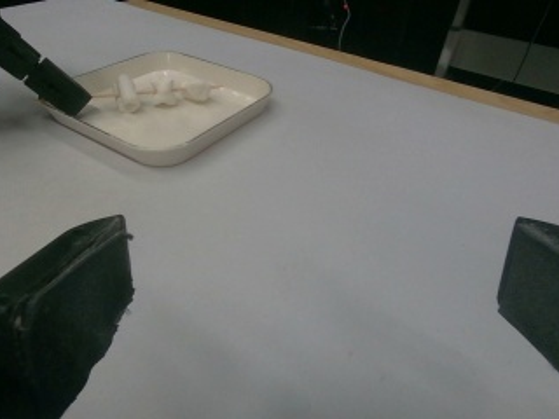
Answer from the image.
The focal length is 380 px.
For this image, is the spot at pixel (374,278) less than 0.48 metres away from the camera? True or false?
True

The spot at pixel (549,194) is how far from the camera, in m?
Around 0.270 metres.

What's the z-distance of the spot at pixel (158,264) from the camera, in m?
Maybe 0.200 metres.

Guess how far the spot at pixel (264,100) is from the lens. In m, please.
Roughly 0.320 metres from the viewpoint.

Estimate depth: the spot at pixel (360,299). In m, please.
Depth: 0.192 metres.

Camera distance of the spot at pixel (6,25), in m?
The camera is 0.257 metres from the spot at pixel (6,25).

What's the range from the camera to the spot at pixel (469,177), in m?
Approximately 0.280 metres.

